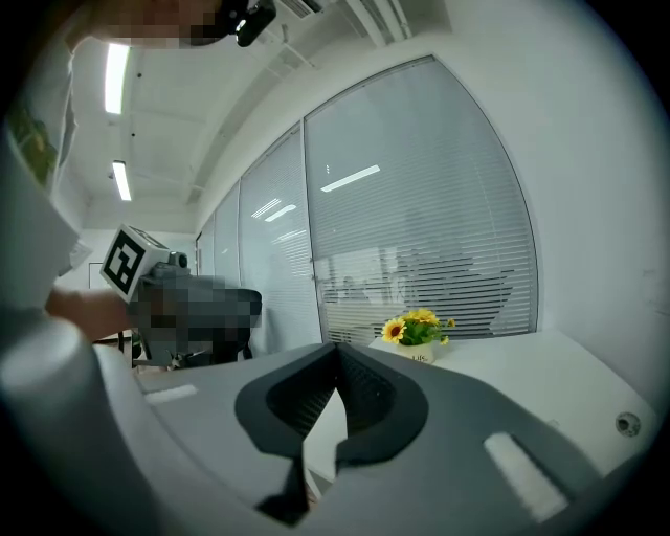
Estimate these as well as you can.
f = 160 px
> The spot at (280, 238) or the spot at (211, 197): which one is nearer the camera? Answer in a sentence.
Between the spot at (211, 197) and the spot at (280, 238), the nearer to the camera turns out to be the spot at (280, 238).
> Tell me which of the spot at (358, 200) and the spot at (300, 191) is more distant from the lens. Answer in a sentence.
Between the spot at (300, 191) and the spot at (358, 200), the one that lies farther from the camera is the spot at (300, 191).
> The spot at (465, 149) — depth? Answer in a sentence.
The depth of the spot at (465, 149) is 479 mm.
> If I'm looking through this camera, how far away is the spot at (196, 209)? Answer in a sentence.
In this image, the depth of the spot at (196, 209) is roughly 3346 mm.
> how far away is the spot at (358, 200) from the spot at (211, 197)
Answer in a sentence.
The Euclidean distance from the spot at (211, 197) to the spot at (358, 200) measures 3047 mm.
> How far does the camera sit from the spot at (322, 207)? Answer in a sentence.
The depth of the spot at (322, 207) is 913 mm.
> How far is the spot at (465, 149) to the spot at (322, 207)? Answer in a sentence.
Between the spot at (465, 149) and the spot at (322, 207), the distance is 792 mm.
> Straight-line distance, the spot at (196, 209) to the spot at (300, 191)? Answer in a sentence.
The straight-line distance between the spot at (196, 209) and the spot at (300, 191) is 4376 mm.
